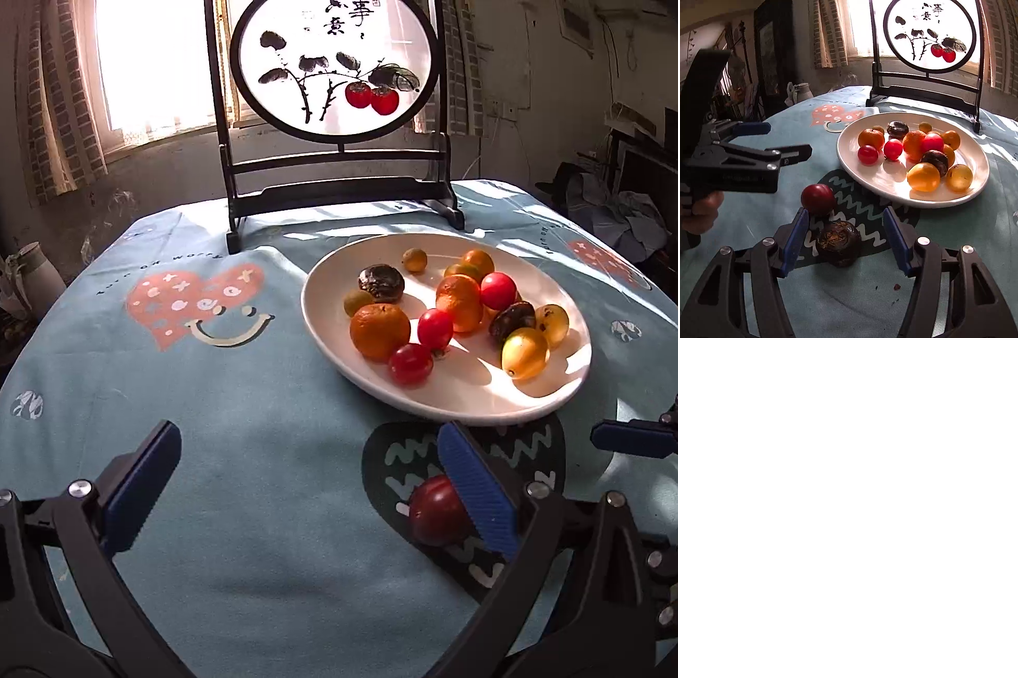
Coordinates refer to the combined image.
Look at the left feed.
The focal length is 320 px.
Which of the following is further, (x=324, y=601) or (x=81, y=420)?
(x=81, y=420)

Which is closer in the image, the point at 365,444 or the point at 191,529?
the point at 191,529

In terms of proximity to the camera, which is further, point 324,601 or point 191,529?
point 191,529

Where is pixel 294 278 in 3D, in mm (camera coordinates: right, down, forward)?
(-47, -65, 337)

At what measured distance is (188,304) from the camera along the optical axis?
11.80 inches

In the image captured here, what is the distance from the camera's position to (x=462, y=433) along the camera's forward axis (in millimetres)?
103

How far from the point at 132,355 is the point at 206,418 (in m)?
0.10

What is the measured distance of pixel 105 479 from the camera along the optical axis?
0.216 ft

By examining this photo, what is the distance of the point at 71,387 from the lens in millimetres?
206

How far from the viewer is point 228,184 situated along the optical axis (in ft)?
1.30

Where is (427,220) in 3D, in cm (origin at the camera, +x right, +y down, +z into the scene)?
(14.1, -18.2, 46.3)

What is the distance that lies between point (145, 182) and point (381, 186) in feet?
2.89

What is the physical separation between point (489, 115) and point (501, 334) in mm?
1202

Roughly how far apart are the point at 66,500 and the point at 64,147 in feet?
3.87

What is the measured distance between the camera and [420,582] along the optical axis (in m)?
0.13

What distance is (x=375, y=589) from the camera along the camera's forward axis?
0.12 meters

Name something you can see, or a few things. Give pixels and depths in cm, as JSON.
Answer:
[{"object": "red fruit", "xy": [436, 509], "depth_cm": 13.0}]

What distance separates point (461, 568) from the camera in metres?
0.13
